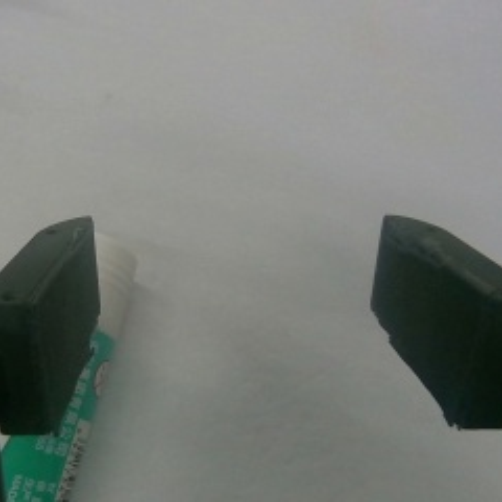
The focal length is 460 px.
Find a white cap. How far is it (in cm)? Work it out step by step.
Pixel: (118, 262)
Edges: (114, 238), (119, 334)
Size in the image = sqrt((119 - 114)^2 + (334 - 238)^2) = 96 px
Actual size ≈ 2.7 cm
Depth = focal length * actual size / size in the image = 460 * 2.7 / 96 = 12.9 cm
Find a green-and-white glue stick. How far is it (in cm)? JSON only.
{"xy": [40, 457], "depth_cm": 10.5}
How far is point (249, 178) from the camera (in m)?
0.17
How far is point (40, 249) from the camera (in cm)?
8.5
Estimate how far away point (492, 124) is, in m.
0.19
